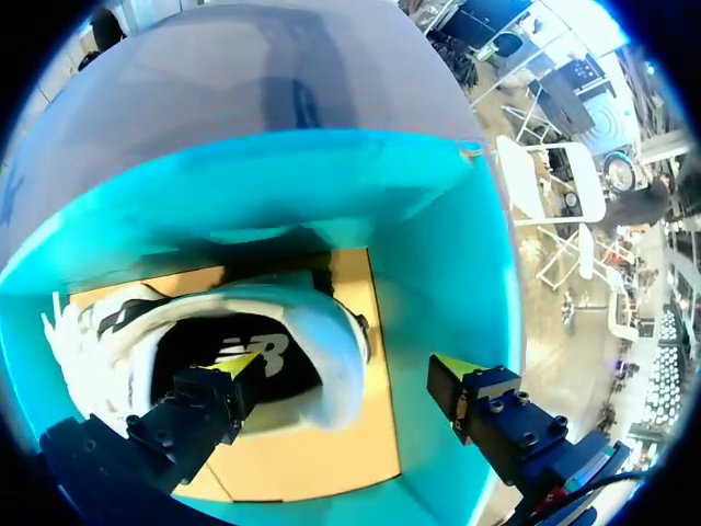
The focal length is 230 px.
1. How far does the camera sit from the spot at <398, 92>? In centimetres, please.
23
2. How far is the spot at <367, 269> from where the picture was taken? In centimetres, please.
20
3. is the spot at <403, 289> further away than 40 centimetres from cam
No
